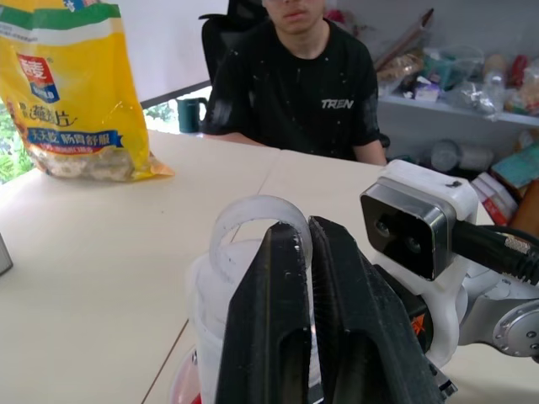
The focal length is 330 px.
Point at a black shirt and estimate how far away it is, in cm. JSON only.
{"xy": [287, 101], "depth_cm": 89.3}
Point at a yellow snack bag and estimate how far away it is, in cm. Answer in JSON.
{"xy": [68, 93], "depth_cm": 40.6}
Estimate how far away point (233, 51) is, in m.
0.869
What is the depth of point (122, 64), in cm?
42.3
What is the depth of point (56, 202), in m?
0.454
